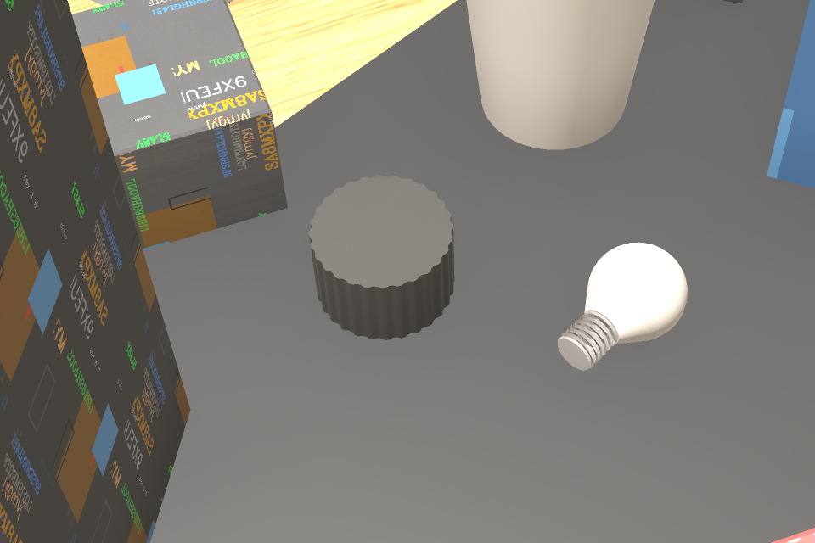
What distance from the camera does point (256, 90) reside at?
40.8 cm

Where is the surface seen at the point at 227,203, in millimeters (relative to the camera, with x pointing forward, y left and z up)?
(426, 53, 20)

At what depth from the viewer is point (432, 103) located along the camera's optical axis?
462mm

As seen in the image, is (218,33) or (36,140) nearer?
(36,140)

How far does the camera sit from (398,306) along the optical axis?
0.396 m

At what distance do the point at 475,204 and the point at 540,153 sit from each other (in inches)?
1.12

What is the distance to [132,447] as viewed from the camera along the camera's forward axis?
0.347 meters

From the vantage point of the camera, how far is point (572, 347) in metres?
0.384

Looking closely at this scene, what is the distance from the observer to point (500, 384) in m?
0.397

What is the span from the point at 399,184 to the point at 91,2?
0.157 metres

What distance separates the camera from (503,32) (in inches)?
16.15

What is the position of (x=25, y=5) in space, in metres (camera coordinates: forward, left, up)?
(0.257, 0.068, 0.047)

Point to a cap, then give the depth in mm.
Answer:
[383, 256], 394 mm

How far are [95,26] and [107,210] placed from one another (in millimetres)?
132

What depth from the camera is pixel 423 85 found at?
0.467 m

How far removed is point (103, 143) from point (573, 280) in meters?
0.162

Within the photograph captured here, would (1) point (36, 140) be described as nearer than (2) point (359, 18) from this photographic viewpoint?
Yes

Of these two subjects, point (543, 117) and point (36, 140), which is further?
point (543, 117)
